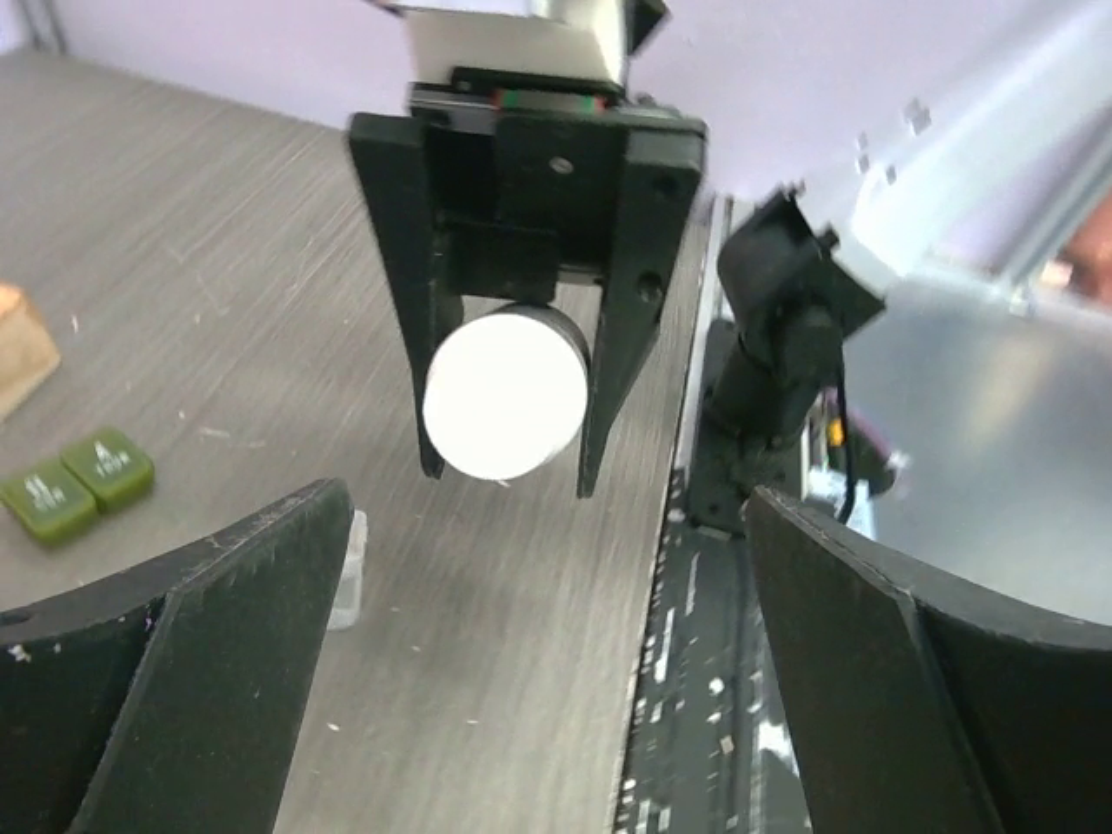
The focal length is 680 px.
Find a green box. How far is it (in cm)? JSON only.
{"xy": [106, 461], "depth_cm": 34.2}
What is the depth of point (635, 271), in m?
0.209
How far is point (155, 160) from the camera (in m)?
0.574
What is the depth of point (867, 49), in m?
0.565
